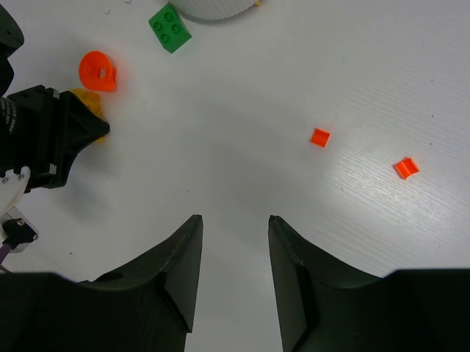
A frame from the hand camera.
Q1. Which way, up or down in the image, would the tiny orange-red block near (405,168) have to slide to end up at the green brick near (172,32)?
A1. Up.

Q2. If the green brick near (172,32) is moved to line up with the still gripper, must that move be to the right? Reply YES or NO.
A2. YES.

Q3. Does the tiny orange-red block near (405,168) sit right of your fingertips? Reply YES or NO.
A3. YES.

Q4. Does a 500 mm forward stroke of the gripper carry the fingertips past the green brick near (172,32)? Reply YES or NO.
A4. YES.

